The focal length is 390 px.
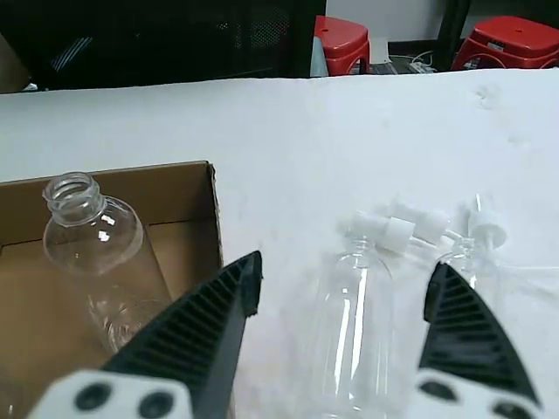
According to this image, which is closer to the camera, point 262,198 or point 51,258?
point 51,258

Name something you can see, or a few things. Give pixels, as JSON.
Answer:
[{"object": "box wall", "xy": [212, 209]}]

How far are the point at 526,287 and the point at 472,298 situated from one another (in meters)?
0.215

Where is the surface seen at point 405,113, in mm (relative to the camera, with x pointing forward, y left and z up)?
(447, -134, 110)

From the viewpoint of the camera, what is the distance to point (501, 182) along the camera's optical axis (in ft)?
1.196

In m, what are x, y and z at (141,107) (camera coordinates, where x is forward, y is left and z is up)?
(0.445, 0.163, 0.115)

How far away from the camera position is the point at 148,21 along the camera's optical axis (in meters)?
0.543

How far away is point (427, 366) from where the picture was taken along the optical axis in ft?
0.269

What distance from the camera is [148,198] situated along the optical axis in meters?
0.278

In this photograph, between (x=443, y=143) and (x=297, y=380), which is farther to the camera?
(x=443, y=143)

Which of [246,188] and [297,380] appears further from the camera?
[246,188]

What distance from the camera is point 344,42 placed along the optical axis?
4.864 ft

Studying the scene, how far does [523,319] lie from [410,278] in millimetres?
75

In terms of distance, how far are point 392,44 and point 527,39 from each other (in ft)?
3.033

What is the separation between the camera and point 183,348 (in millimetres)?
91

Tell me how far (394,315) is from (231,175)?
0.617ft

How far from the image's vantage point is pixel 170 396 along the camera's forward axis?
72 millimetres

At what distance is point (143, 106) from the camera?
0.448m
